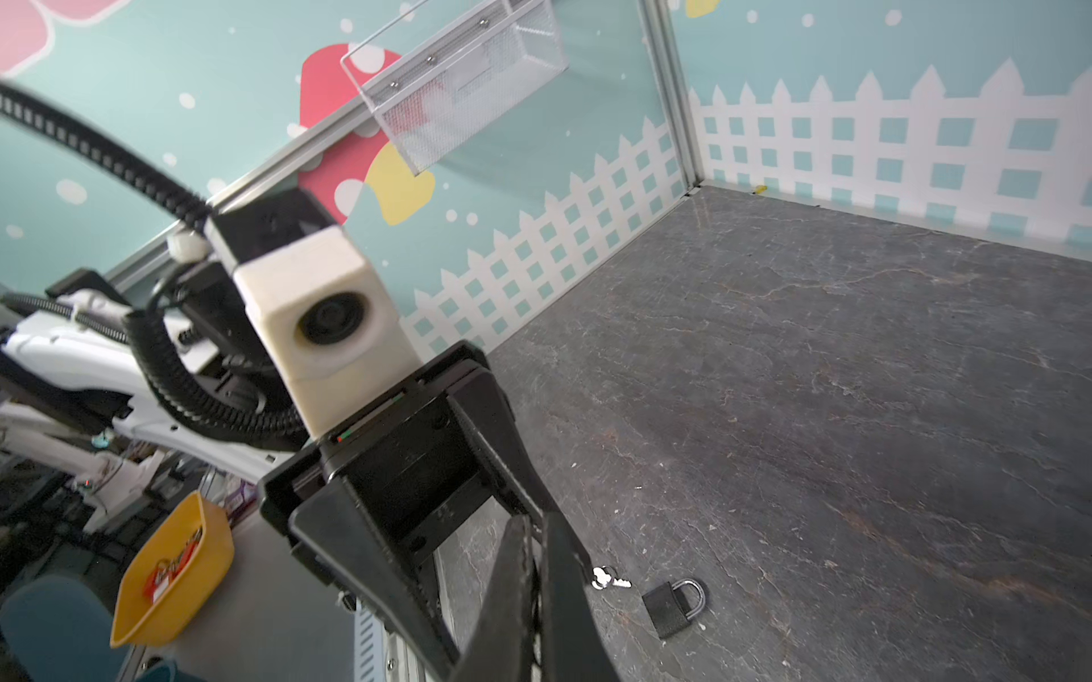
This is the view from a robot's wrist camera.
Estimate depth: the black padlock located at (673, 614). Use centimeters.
32.2cm
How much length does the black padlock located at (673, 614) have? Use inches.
2.0in
